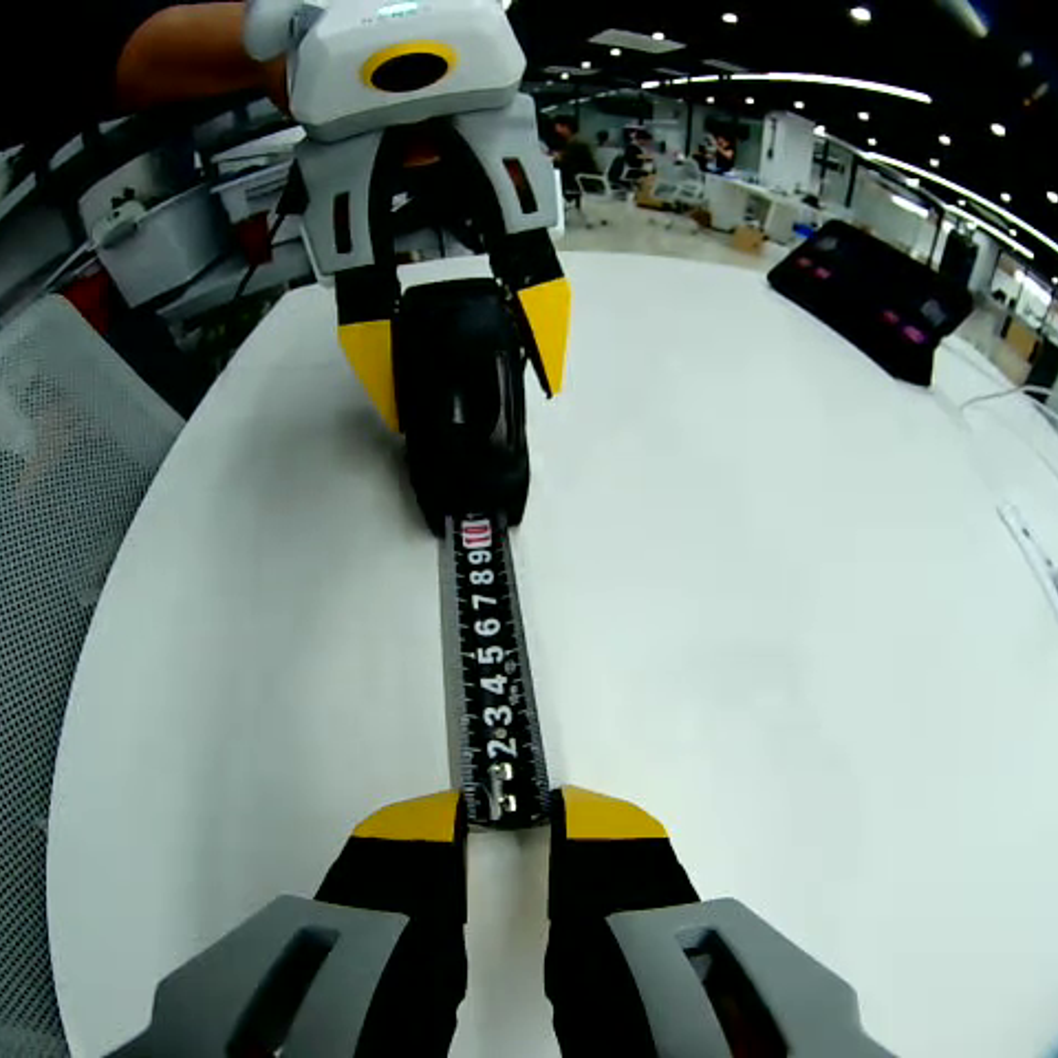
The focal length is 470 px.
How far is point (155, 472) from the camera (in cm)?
26.7
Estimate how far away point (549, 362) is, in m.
0.173
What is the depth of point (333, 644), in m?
0.159
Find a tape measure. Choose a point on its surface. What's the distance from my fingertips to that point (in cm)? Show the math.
Where the fingertips would meet: pixel (524, 773), depth ≈ 12.5 cm
Tape measure: pixel (488, 673), depth ≈ 13.9 cm
Forward = object depth - fingertip depth = 13.9 - 12.5 = 1.4 cm
Right of the fingertips ≈ -1.1 cm
Down from the fingertips ≈ -2.7 cm
Total distance = √(forward² + right² + down²) = √(1.4² + (-1.1)² + (-2.7)²) = 3.2 cm
